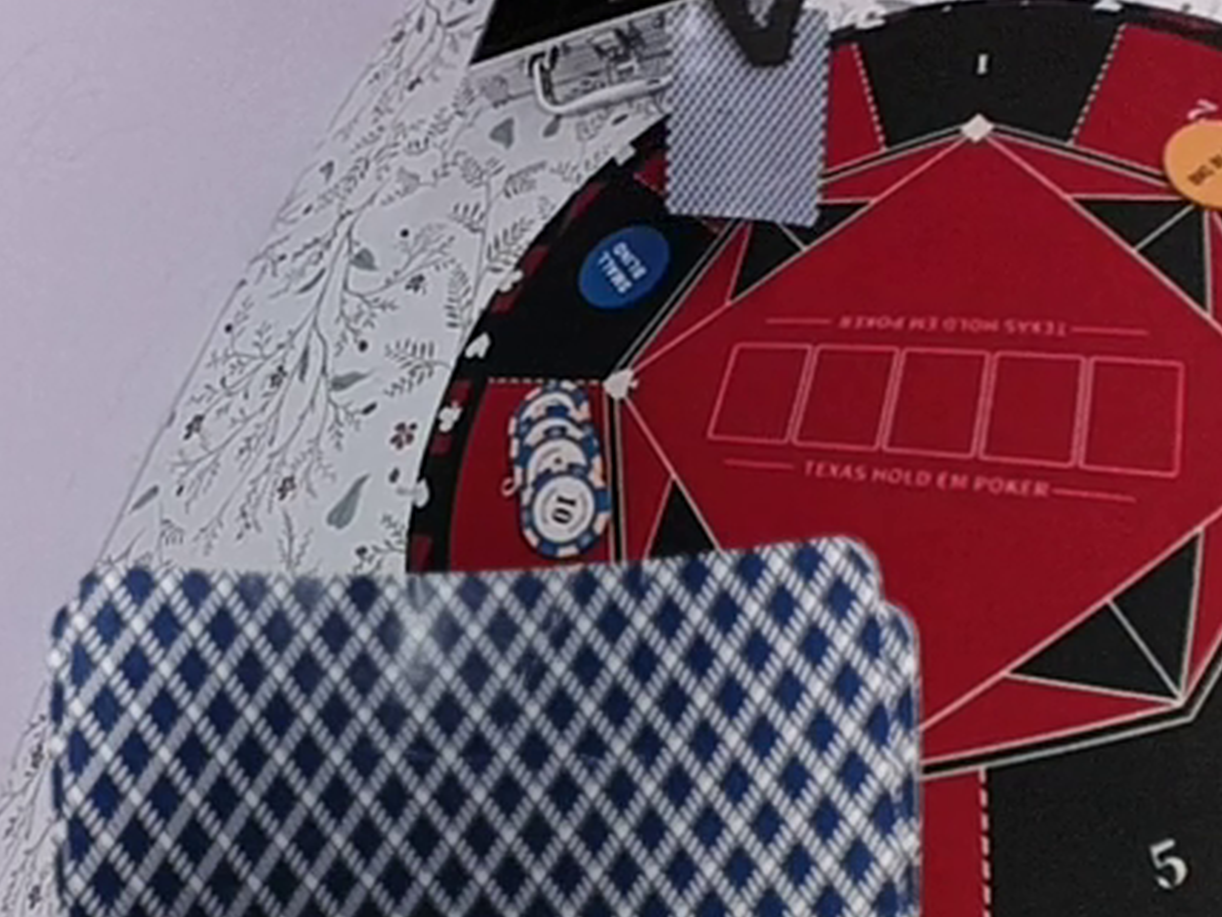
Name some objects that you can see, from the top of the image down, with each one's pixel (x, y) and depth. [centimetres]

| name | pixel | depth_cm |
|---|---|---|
| poker chip | [563, 401] | 43.3 |
| poker chip | [546, 429] | 42.0 |
| poker chip | [555, 455] | 41.3 |
| poker chip | [563, 515] | 40.1 |

